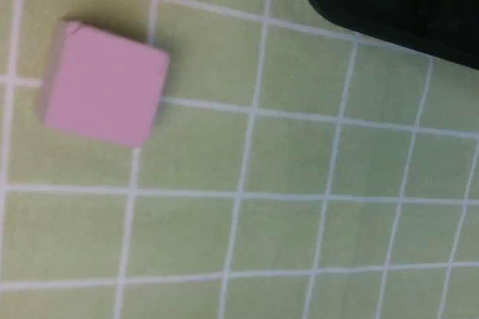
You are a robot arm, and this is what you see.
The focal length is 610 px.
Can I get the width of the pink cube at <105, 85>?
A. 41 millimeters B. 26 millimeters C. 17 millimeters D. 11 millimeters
A
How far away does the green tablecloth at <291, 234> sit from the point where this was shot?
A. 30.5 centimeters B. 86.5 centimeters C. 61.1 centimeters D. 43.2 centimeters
A
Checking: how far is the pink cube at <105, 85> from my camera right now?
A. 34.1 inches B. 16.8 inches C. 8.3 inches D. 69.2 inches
C
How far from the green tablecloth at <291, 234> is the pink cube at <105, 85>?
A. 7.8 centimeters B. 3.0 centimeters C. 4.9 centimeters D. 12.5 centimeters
D
